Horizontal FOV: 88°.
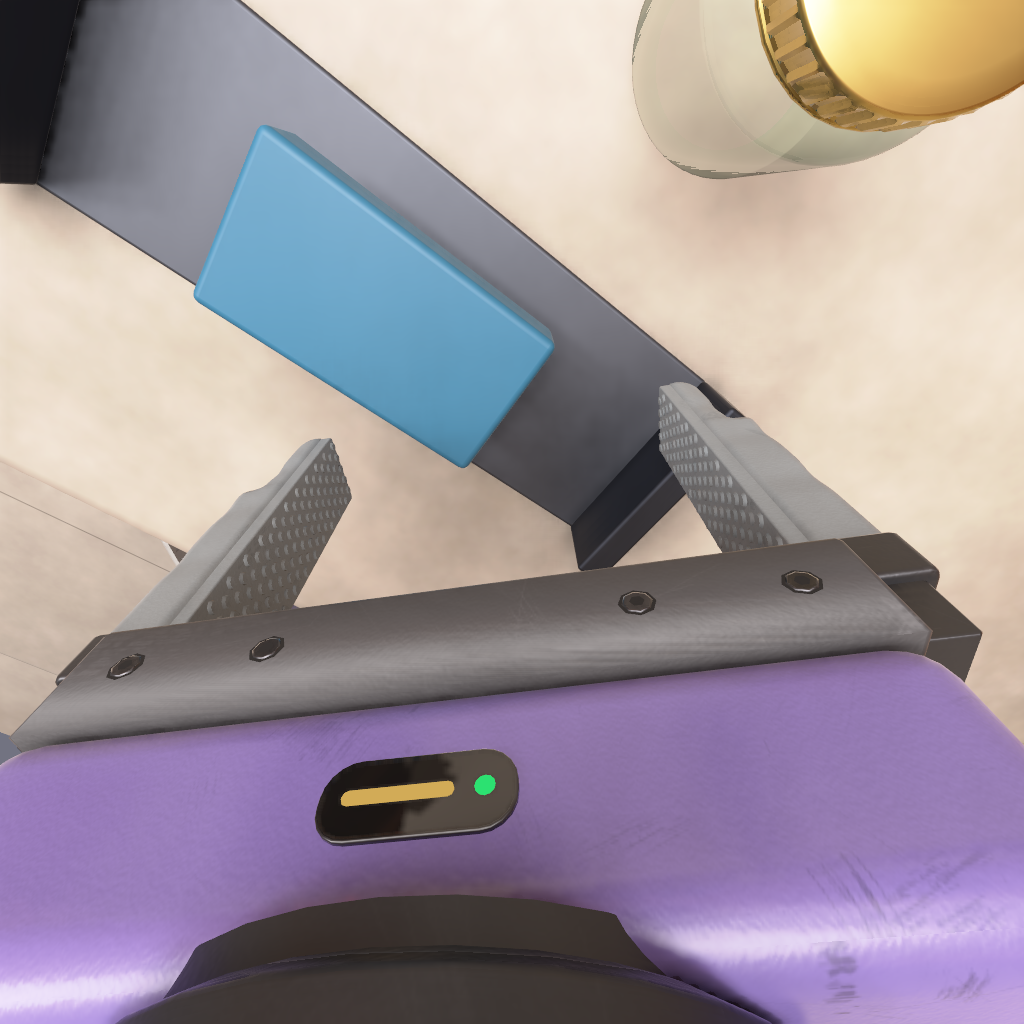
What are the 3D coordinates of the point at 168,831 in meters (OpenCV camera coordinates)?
(-0.033, 0.030, 0.051)

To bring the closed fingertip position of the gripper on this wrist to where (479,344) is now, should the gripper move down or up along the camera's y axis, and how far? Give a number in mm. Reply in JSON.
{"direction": "up", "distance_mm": 35}

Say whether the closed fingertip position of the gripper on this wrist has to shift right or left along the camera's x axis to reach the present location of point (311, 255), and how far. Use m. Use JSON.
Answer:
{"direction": "left", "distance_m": 0.059}

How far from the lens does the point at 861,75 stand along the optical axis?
101mm

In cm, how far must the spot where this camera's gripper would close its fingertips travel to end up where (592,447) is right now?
9.5

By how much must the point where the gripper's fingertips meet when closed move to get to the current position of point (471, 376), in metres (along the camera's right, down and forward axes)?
(-0.009, -0.025, 0.005)

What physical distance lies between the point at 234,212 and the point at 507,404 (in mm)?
104

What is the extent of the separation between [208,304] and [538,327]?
0.11 meters

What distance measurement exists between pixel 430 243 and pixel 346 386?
5.7 cm

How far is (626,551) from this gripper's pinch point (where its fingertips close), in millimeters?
98

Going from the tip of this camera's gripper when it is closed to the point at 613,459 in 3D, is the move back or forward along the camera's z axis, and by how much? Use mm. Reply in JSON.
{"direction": "forward", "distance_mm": 86}

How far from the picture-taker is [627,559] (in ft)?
1.00

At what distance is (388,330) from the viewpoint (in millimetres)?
182

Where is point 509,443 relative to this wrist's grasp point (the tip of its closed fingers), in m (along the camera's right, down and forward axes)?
(0.004, -0.011, 0.082)

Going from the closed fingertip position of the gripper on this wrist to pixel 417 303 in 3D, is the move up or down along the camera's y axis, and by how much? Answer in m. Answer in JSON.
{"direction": "up", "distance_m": 0.046}

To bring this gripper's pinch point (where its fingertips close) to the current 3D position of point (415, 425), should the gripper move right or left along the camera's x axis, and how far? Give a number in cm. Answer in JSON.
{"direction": "left", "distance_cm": 3.1}

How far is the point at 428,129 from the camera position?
0.20 metres

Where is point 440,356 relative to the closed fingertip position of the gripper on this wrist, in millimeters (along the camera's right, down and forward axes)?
(-20, -31, 2)

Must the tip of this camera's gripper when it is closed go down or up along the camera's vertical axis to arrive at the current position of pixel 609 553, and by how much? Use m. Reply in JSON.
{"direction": "down", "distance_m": 0.043}

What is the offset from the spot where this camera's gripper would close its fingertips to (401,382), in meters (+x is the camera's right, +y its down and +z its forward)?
(-0.035, -0.023, 0.007)
